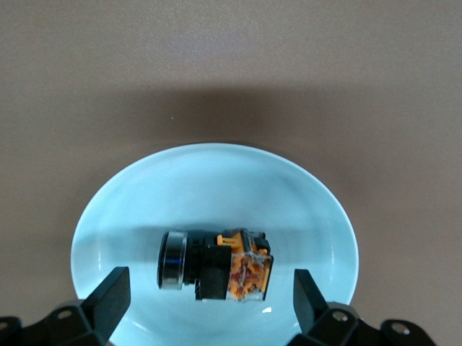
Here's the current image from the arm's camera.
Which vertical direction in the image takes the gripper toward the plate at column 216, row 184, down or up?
up
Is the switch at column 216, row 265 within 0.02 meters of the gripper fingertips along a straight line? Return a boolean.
true
